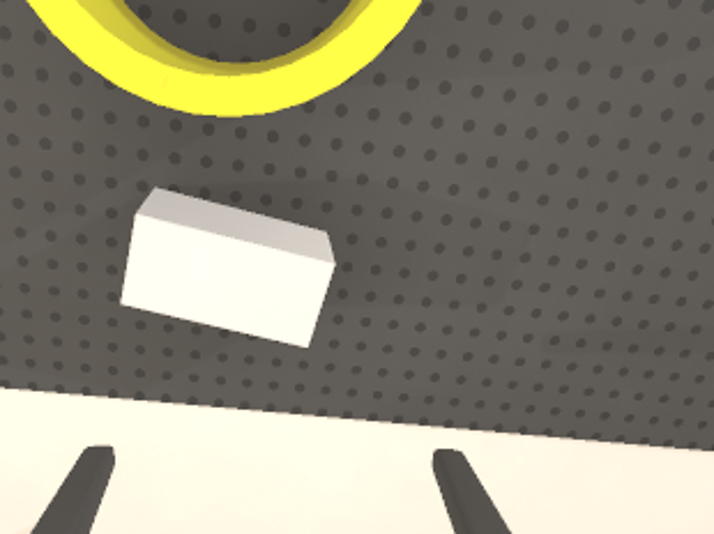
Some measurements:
Query: Please estimate how far point (x=629, y=408) lies from the block @ (x=226, y=268). Reply in plain English.
Result: That's roughly 0.160 m.
Query: Find the real distance, not the image one, between point (x=450, y=344) and point (x=535, y=374). Reply in plain English.
Result: It's about 0.034 m.
Query: depth from camera for the block @ (x=226, y=268)
Reply in plain English.
Result: 0.163 m, roughly.
Query: Is it more than 0.1 m from the camera to point (x=88, y=311)? True or false?
Result: true
Query: Between point (x=519, y=447) and point (x=109, y=155), which is at greater depth? Reply in plain English.
Result: Point (x=519, y=447) is further.
